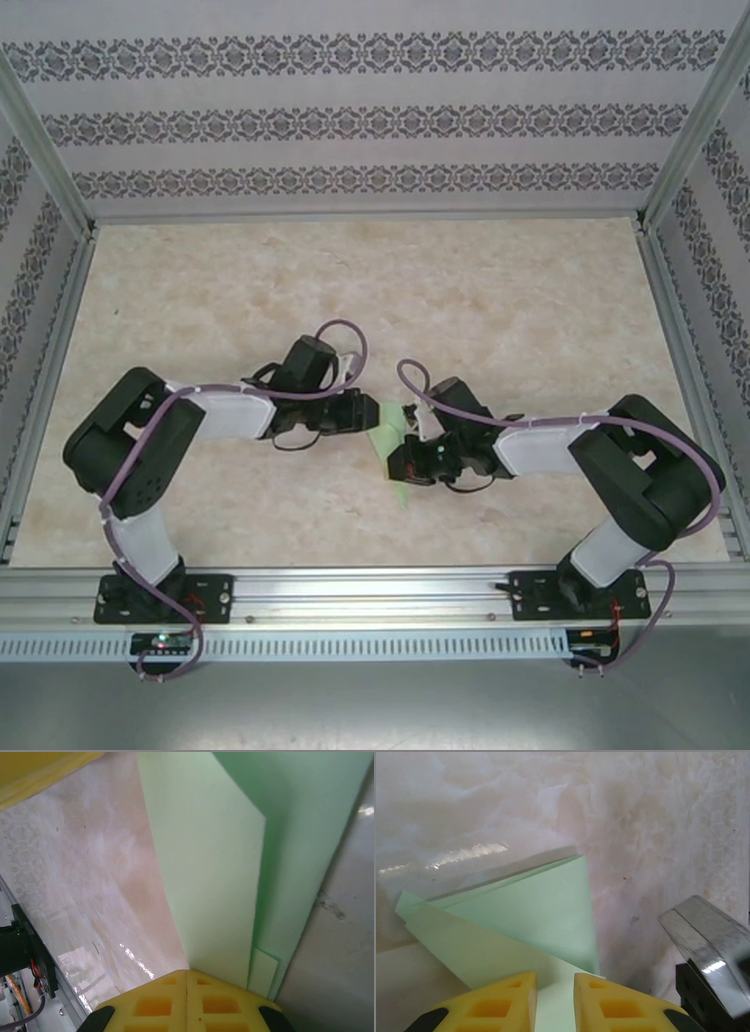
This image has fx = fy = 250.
depth of the paper @ <528, 912>
Reply in plain English. Seen from the camera, the paper @ <528, 912> lies at a depth of 10.4 centimetres.
So how far away from us is the point at <523, 1028> in this picture? Reply in plain English. The point at <523, 1028> is at a depth of 6.4 centimetres.
From where the camera stands, is the point at <693, 860> or the point at <635, 833> closer? Reply in plain English. Between the point at <693, 860> and the point at <635, 833>, the lens is nearest to the point at <635, 833>.
Of the two, the point at <692, 880> and the point at <537, 913>, which one is farther back? Reply in plain English. Of the point at <692, 880> and the point at <537, 913>, the one sitting further away is the point at <692, 880>.
What's the depth to the point at <695, 804>? Reply in plain English. The point at <695, 804> lies at roughly 24.9 centimetres from the camera.
Camera-to-point at <717, 768> range? Reply in plain English. The camera depth at the point at <717, 768> is 29.5 centimetres.
If I drew a straight line from the point at <635, 833> to the paper @ <528, 912>, how long would it be? Reply in plain English. The actual distance between the point at <635, 833> and the paper @ <528, 912> is close to 10.4 centimetres.
how far apart the point at <523, 1028> and the point at <692, 880>
Reply in plain English. From the point at <523, 1028> to the point at <692, 880> it is 24.6 centimetres.
